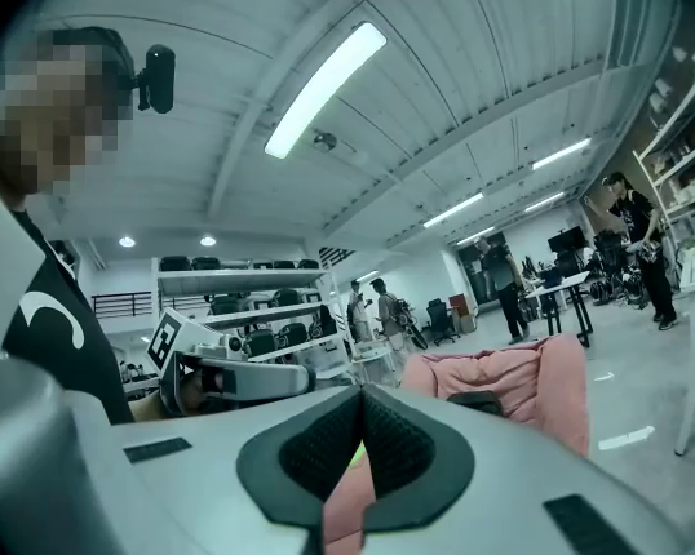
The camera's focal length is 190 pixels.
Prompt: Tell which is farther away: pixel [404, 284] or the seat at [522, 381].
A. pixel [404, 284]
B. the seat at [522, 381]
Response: A

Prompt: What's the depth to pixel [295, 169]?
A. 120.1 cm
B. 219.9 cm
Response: B

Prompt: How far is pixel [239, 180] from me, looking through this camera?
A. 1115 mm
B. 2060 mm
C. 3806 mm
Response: B

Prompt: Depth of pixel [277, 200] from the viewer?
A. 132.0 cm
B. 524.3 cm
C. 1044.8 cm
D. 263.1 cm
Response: D

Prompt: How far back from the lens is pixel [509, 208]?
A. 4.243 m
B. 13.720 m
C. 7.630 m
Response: A

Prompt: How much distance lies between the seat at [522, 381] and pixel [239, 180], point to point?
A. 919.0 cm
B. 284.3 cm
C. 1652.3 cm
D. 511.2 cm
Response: B

